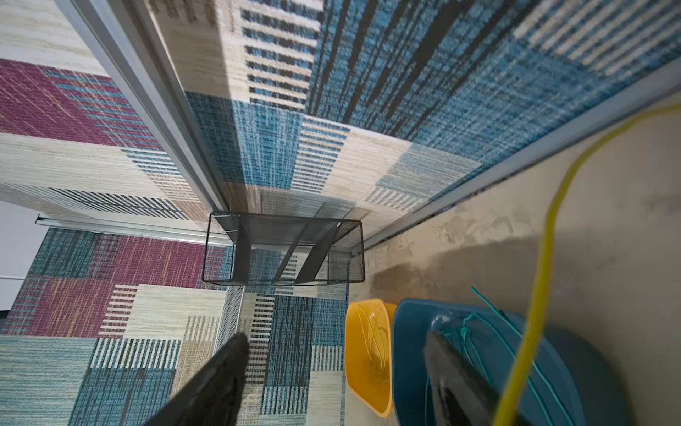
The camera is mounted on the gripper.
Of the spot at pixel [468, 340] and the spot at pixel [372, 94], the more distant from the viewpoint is the spot at pixel [468, 340].
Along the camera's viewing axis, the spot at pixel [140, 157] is 37.3 cm out.
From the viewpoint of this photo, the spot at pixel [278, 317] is 80.8 cm away.
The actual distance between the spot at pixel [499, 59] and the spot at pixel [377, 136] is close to 14.0 cm.
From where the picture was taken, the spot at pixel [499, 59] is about 20.4 cm away.
